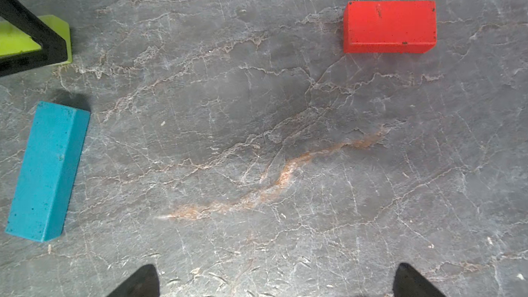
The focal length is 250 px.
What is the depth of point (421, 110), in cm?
18.6
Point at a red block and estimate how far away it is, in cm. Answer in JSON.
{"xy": [389, 27], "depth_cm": 17.6}
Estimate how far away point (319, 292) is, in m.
0.18
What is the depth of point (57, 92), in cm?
19.5
